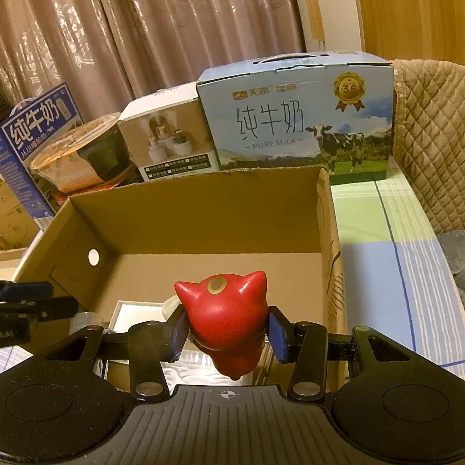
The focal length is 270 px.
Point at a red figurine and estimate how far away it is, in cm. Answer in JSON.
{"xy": [227, 307], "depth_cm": 11.7}
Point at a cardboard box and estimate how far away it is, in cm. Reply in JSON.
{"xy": [300, 108], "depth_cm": 31.1}
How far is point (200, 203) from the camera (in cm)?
29.4
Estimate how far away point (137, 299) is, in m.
0.343
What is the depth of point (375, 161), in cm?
36.1
